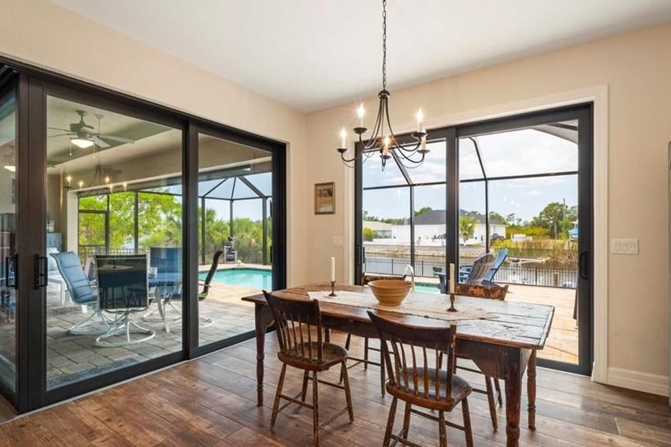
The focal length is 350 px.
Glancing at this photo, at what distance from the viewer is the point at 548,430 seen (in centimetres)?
210

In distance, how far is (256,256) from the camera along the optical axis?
435 centimetres

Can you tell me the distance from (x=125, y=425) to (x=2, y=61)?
247 centimetres

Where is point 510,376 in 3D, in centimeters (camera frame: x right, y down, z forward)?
(80, 70, 151)

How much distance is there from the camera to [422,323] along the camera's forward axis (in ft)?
6.01

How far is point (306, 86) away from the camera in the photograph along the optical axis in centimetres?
392

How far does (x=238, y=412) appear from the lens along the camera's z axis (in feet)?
7.96

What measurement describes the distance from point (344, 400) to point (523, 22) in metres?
3.14

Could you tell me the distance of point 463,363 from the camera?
10.6ft

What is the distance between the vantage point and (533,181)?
3.44m

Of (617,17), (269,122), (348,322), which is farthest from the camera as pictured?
(269,122)

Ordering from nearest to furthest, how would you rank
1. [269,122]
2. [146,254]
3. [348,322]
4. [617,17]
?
[348,322], [617,17], [146,254], [269,122]

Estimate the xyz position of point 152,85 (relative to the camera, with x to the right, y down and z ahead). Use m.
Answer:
(-1.55, -1.16, 3.13)

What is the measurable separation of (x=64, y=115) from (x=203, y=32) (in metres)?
1.23

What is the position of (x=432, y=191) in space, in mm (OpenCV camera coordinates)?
(1094, -343, 3860)

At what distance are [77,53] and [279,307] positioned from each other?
2348mm

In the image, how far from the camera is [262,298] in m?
2.56

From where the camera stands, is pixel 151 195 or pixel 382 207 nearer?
pixel 151 195

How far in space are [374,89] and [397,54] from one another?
797mm

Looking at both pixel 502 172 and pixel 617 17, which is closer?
pixel 617 17

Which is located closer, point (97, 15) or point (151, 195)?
point (97, 15)

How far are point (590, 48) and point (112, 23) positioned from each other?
3.80 meters

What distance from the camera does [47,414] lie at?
245cm
